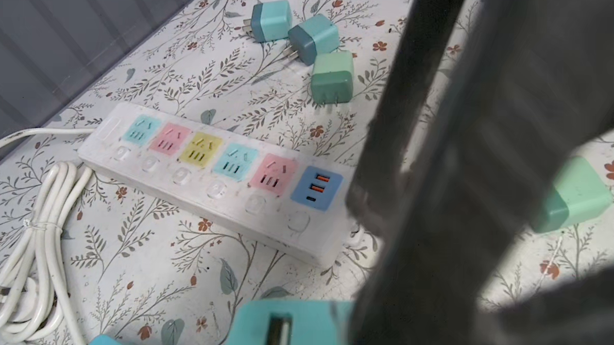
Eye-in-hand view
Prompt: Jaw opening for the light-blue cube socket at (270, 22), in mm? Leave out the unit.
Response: 52

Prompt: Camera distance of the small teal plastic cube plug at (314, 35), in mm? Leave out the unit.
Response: 382

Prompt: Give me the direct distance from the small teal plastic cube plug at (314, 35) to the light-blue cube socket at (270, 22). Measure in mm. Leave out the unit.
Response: 72

